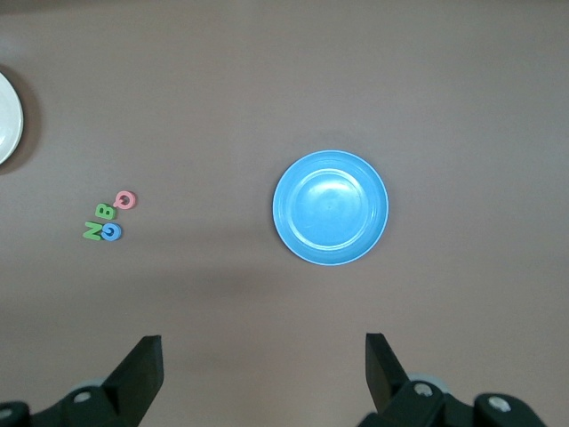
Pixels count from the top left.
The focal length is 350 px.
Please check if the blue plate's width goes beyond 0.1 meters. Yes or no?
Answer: Yes.
